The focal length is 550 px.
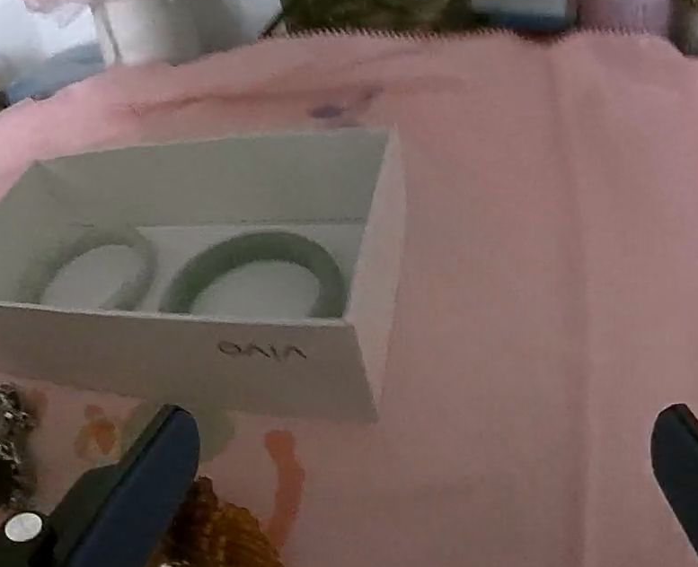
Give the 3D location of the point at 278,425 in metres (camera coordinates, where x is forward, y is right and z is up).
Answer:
(0.171, -0.023, -0.045)

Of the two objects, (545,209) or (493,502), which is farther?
(545,209)

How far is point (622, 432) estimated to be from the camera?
144mm

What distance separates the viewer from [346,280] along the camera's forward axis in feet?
0.678

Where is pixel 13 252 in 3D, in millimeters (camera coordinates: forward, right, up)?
(228, -161, 13)

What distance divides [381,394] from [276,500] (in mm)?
47

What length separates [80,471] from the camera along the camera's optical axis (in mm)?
170

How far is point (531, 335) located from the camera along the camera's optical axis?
0.576 ft

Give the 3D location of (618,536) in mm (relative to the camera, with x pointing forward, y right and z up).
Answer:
(124, 70, -69)

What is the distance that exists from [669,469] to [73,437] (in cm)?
18.9

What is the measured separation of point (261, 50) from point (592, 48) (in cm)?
18.0

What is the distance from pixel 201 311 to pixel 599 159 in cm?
18.7

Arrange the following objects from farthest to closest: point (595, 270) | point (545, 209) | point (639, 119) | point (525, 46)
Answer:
1. point (525, 46)
2. point (639, 119)
3. point (545, 209)
4. point (595, 270)

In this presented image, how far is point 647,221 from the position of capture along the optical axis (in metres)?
0.200

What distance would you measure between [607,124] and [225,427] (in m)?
0.226

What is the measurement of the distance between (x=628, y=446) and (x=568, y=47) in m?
0.224

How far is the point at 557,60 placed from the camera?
27.1 centimetres

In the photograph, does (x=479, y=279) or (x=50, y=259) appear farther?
(x=50, y=259)

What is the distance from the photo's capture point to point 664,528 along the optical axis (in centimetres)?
12.1

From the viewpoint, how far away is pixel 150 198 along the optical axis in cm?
24.3

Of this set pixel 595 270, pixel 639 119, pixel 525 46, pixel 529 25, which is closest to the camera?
pixel 595 270

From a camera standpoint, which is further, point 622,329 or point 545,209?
point 545,209

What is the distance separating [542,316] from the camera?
0.180 metres
